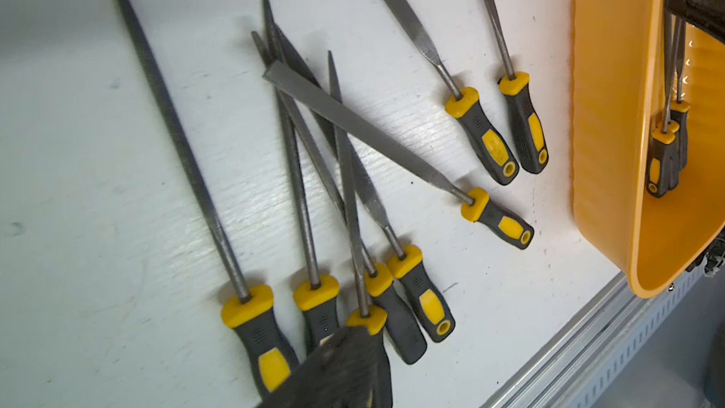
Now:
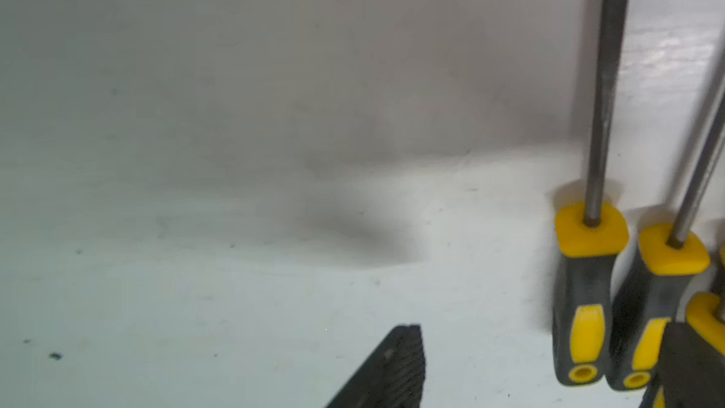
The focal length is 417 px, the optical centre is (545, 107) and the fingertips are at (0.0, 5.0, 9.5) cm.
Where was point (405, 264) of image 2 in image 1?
[105, 402]
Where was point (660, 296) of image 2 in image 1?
[319, 321]
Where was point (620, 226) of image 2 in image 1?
[267, 292]
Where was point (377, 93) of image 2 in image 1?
[42, 290]
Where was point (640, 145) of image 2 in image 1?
[265, 243]
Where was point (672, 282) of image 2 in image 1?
[321, 309]
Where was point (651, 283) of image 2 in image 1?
[308, 317]
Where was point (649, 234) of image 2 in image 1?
[299, 290]
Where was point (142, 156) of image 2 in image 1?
out of view
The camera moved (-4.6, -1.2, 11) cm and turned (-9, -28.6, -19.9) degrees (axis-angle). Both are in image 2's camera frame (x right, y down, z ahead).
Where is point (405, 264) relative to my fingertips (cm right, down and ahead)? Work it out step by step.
Same point in image 1: (105, 402)
Lens distortion: small, but non-square pixels can throw off triangulation
Estimated depth ≈ 10.6 cm
Right of the camera ≈ -3.6 cm
Down from the camera ≈ 3.7 cm
From the fingertips = (right, down, depth) - fingertips = (-3.6, 3.7, 10.6) - (0.0, 5.0, 9.5) = (-3.6, -1.3, 1.1) cm
Between the fingers? no
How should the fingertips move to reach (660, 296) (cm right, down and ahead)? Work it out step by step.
Same point in image 1: (319, 321)
Lens distortion: small
Without the rotation = (319, 321) rotated by (9, 28.6, 19.9) degrees = (511, 181)
Disparity in x = 511 - 660 = -149 px
Pixels from centre = 511 - 545 = -34 px
Depth = (focal length · move right - pixels from centre · move ahead) / disparity = (417 · (-4.6) - (-34) · 11) / (-149) = (-1918.2 - (-374)) / (-149) = -1544.2 / (-149) = 10.4 cm
Right of the camera ≈ 2.9 cm
Down from the camera ≈ 4.4 cm
From the fingertips = (right, down, depth) - fingertips = (2.9, 4.4, 10.4) - (0.0, 5.0, 9.5) = (2.9, -0.6, 0.9) cm
Between the fingers? maybe
